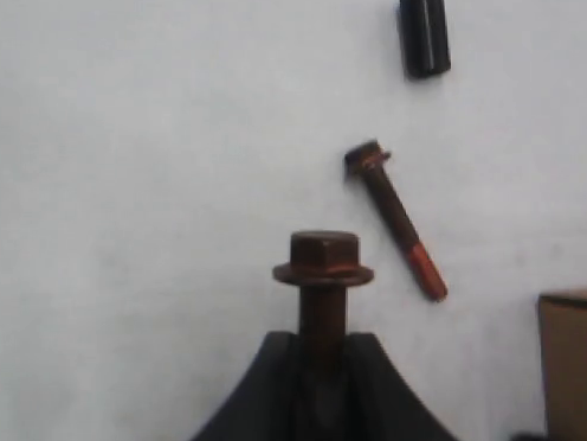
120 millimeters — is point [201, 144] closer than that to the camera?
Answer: No
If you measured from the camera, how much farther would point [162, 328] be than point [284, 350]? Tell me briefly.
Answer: Something like 117 millimeters.
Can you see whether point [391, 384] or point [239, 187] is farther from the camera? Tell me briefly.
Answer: That's point [239, 187].
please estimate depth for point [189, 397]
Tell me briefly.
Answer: 224 millimeters or so.
